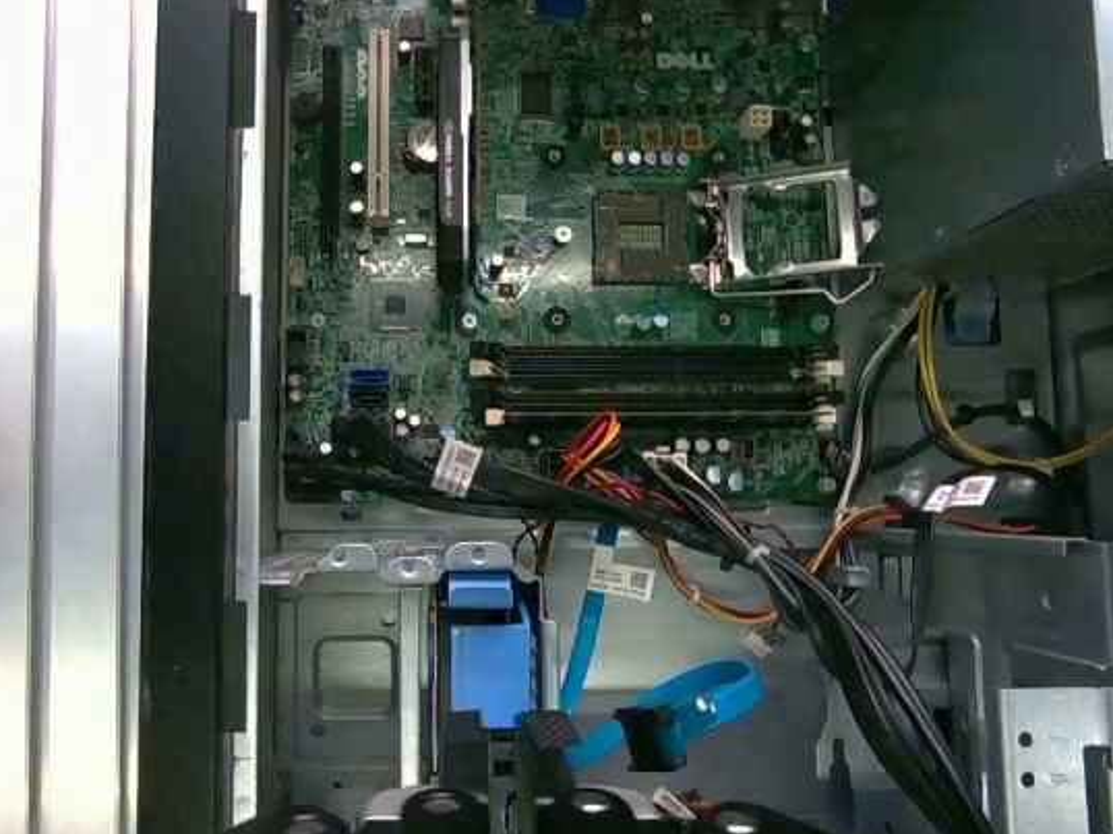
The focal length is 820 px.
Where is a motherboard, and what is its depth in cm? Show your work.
Location: (621, 199)
Edge pixels: (558, 454), (568, 9)
Size in pixels = √((568 − 558)² + (454 − 9)²) = 445 px
Actual size ≈ 20.5 cm
Depth = focal length × actual size / size in pixels = 820 × 20.5 / 445 = 37.8 cm
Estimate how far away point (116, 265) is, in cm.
37.9
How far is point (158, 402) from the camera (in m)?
0.198
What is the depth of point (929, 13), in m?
0.307
